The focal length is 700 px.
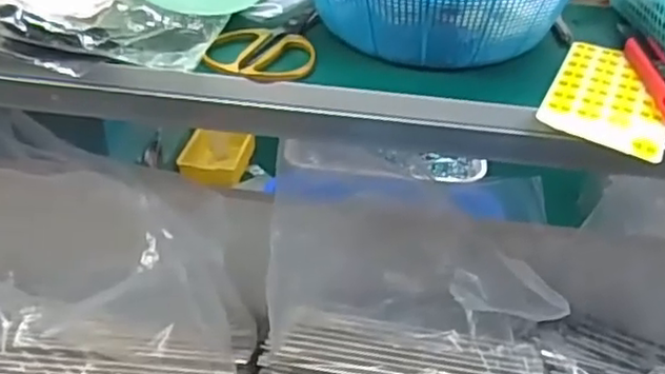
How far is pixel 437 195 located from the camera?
0.70 metres

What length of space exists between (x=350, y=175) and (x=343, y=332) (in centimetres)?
19.3

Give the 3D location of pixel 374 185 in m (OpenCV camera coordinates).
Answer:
(0.041, -0.001, 0.682)

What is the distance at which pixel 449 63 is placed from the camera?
0.56 meters

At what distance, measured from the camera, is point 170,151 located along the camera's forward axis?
44.39 inches

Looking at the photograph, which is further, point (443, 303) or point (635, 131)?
point (443, 303)

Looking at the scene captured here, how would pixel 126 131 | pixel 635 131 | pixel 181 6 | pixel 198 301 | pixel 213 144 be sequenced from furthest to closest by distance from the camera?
pixel 213 144
pixel 126 131
pixel 198 301
pixel 181 6
pixel 635 131

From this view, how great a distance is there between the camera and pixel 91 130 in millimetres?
893

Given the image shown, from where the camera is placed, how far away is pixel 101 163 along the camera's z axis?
719 millimetres

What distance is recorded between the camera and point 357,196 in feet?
2.24

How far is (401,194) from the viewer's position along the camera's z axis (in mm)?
694

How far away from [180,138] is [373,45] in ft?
2.13

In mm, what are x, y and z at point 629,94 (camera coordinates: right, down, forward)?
(239, -74, 546)

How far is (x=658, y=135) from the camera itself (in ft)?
1.62

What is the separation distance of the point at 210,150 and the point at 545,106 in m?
0.82

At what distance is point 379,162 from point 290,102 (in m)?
0.13

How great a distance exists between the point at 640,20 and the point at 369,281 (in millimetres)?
368

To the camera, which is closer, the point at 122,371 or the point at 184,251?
the point at 184,251

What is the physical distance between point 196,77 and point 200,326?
1.025ft

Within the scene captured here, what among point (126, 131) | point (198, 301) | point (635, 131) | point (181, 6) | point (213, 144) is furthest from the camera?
point (213, 144)

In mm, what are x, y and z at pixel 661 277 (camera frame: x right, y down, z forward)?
(335, 92, 696)

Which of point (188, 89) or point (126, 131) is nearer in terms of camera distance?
point (188, 89)

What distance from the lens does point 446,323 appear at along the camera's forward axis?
2.467ft
